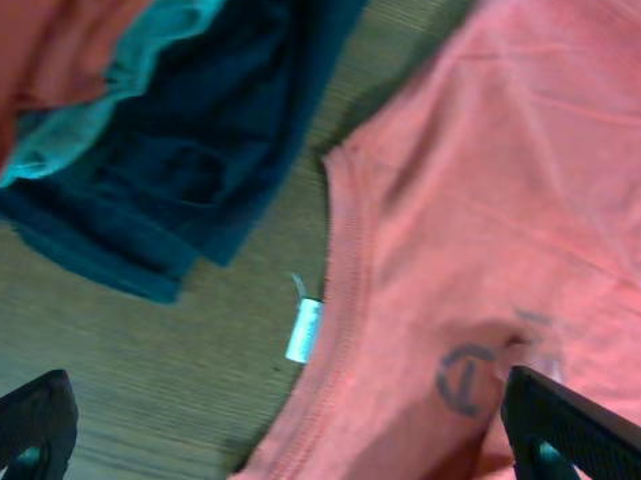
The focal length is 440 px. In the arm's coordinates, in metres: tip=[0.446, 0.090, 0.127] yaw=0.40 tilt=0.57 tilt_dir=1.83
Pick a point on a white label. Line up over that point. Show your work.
White label: at (305, 332)
Spot straight below the gripper: (266, 329)
Gap right in the picture: about 0.020 m
Gap up in the picture: about -0.002 m
Picture right, in the arm's axes = (cos(yaw), sin(yaw)) = (cos(0.40), sin(0.40)) = (0.921, 0.389)
Picture up, in the arm's axes = (-sin(yaw), cos(yaw)) = (-0.389, 0.921)
Move = gap right * picture right + gap up * picture up = 0.020 * (0.921, 0.389) + (-0.002) * (-0.389, 0.921) = (0.019, 0.006) m
Goal = tip + move = (0.446, 0.090) + (0.019, 0.006) = (0.465, 0.096) m
Distance to move = sqrt(0.019^2 + 0.006^2) = 0.01992 m
Lined up to begin with (within 0.02 m)? 0.01992 < 0.02, so yes
